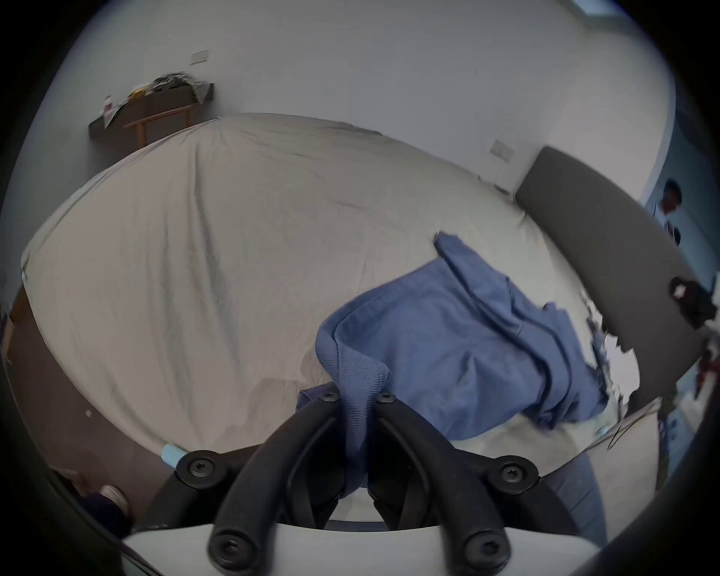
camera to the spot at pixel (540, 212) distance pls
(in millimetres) around 927 mm
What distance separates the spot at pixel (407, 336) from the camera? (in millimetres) around 204 mm
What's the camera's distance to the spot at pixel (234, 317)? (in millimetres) around 174 mm
